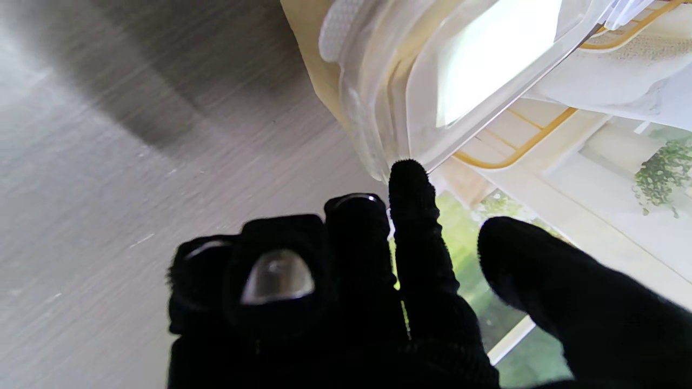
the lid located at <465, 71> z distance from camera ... 12.4 cm
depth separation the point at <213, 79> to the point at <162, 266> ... 6.3 cm
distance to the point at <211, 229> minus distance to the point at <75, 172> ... 7.9 cm
